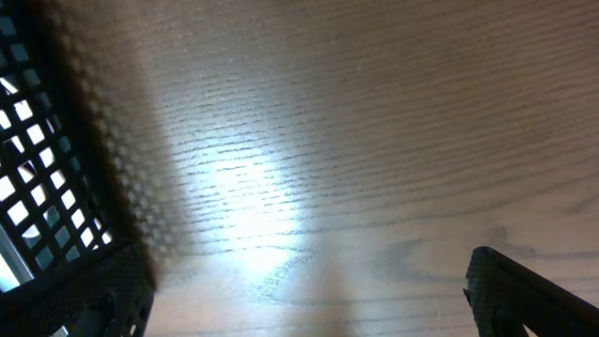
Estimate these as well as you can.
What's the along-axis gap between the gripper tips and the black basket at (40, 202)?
~6.2cm
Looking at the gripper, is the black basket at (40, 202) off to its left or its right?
left
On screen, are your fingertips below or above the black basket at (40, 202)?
below
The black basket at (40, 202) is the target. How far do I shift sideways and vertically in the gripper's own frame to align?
12.3cm left and 2.1cm down
